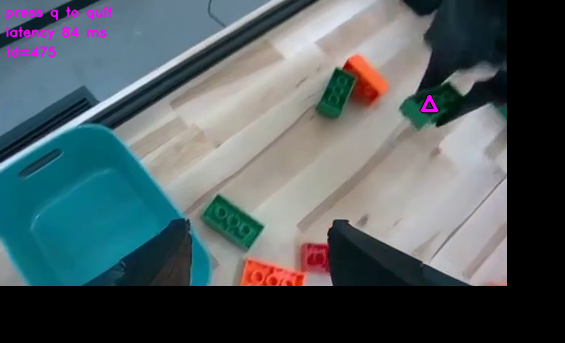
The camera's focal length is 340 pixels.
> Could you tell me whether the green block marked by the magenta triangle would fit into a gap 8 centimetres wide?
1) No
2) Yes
2)
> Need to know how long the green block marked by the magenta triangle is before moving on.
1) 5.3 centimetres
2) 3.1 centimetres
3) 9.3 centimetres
1)
